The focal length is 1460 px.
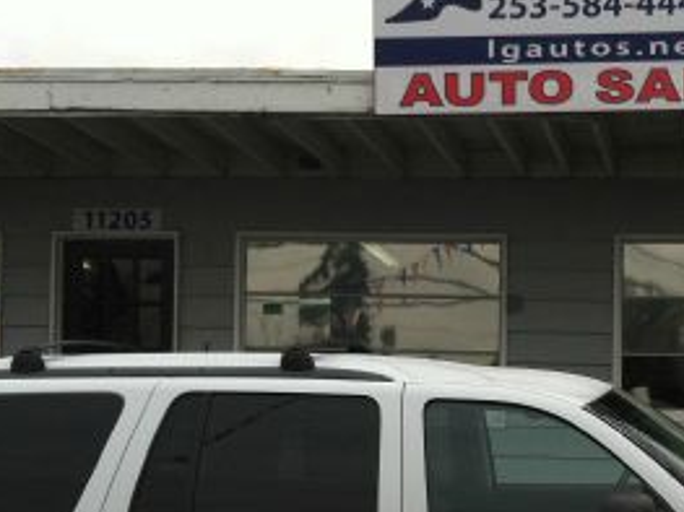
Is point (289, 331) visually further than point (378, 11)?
Yes

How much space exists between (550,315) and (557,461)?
4.93 meters

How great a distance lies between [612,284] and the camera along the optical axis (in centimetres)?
933

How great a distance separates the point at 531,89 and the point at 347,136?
1597 mm

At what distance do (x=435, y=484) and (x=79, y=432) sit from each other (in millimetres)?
1207

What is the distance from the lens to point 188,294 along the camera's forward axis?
32.7ft

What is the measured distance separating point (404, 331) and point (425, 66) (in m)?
2.24

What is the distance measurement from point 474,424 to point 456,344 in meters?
5.00

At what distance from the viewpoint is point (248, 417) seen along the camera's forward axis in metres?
4.81

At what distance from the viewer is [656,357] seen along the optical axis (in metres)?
9.29

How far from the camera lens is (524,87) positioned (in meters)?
7.91

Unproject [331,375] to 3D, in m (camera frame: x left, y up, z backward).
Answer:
(0.03, -0.39, -4.81)

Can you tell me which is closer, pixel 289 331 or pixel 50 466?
pixel 50 466

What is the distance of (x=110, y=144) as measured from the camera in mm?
9573

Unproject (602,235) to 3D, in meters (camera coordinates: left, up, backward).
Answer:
(-1.68, 0.14, -9.37)

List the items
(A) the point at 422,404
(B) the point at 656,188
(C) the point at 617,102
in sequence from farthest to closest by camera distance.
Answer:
1. (B) the point at 656,188
2. (C) the point at 617,102
3. (A) the point at 422,404

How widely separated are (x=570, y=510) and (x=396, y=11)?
14.2 feet

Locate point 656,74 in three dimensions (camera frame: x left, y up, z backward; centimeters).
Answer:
(-168, 98, -773)

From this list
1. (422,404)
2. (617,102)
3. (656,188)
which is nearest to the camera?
(422,404)

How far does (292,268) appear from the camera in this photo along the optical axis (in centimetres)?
987

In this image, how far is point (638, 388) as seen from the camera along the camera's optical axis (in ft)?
30.5

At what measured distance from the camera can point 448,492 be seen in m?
4.54

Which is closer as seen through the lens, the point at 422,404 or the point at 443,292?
the point at 422,404
